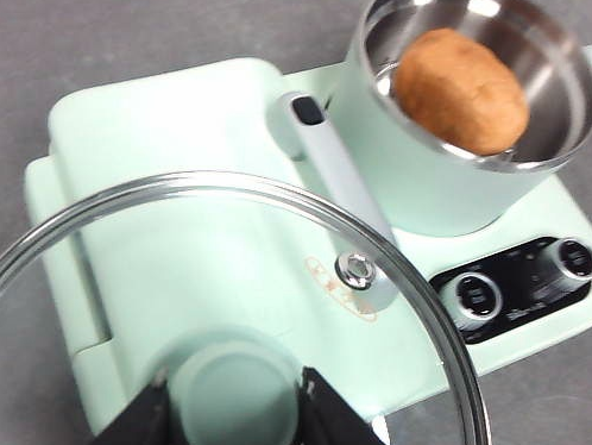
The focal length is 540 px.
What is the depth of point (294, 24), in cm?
53.1
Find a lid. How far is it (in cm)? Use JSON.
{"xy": [234, 284], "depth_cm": 30.6}
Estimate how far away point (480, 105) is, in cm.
33.0
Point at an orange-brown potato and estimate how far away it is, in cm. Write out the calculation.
Pixel: (454, 87)
Opposite edges: (401, 60), (527, 125)
Size in the image = √((527 - 401)² + (125 - 60)²) = 142 px
Physical size ≈ 8.8 cm
Distance = focal length × physical size / size in the image = 540 × 8.8 / 142 = 33.5 cm
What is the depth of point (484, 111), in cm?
33.0
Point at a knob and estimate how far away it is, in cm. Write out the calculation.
Pixel: (472, 299)
Opposite edges: (460, 274), (485, 324)
Size in the image = √((485 - 460)² + (324 - 274)²) = 56 px
Physical size ≈ 3.4 cm
Distance = focal length × physical size / size in the image = 540 × 3.4 / 56 = 32.8 cm
